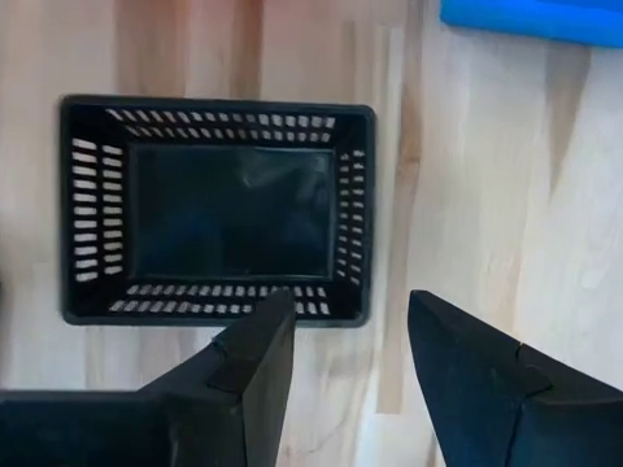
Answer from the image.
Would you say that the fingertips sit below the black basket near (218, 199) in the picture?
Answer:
Yes.
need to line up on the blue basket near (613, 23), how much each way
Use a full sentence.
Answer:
Lining the jaws up with the blue basket near (613, 23) requires a translation of 14.0 centimeters to the right and 8.6 centimeters up.
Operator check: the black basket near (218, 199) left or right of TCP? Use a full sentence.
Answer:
The black basket near (218, 199) is positioned to the gripper's left.
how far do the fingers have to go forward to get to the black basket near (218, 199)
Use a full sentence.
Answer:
Along the tool axis, the black basket near (218, 199) sits beyond the tool tip by 15.9 centimeters.
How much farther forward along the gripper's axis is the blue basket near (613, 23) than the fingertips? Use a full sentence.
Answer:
Measured along the approach axis, the fingertips are short of the blue basket near (613, 23) by 14.2 centimeters.
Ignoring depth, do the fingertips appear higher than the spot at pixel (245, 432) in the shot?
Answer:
Yes.
